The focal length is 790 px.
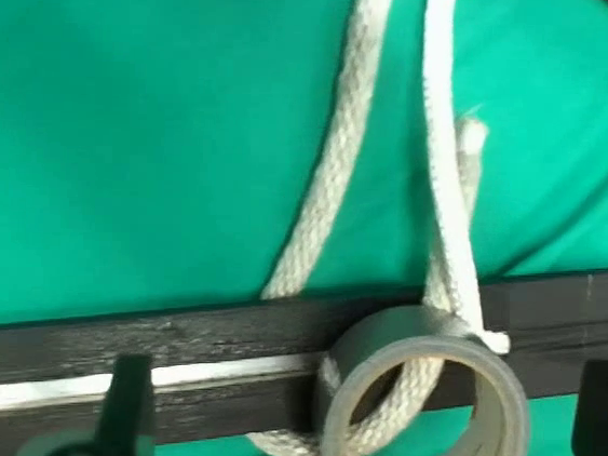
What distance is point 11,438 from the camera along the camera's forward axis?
14.39 inches

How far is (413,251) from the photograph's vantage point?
0.444 metres

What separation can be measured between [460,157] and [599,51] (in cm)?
10.5

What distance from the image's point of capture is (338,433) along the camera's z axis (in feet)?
1.188

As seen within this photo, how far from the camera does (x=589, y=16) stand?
1.492ft

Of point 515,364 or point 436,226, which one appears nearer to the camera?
point 436,226

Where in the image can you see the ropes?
(350, 102)

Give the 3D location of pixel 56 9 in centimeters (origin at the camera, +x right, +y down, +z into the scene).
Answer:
(-11.6, -10.3, 36.9)

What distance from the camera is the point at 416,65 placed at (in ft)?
1.397

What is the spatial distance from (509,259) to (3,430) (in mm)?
289

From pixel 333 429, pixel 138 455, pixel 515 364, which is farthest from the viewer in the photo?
pixel 515 364

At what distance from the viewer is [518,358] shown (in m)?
0.445

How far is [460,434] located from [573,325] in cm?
9.0

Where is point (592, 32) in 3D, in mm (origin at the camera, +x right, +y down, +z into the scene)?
(154, -105, 458)

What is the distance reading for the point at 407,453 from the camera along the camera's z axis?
452mm

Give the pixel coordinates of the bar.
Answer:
(66, 351)

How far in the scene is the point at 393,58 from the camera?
16.58 inches

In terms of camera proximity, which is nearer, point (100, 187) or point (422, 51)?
point (100, 187)

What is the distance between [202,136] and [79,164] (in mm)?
63
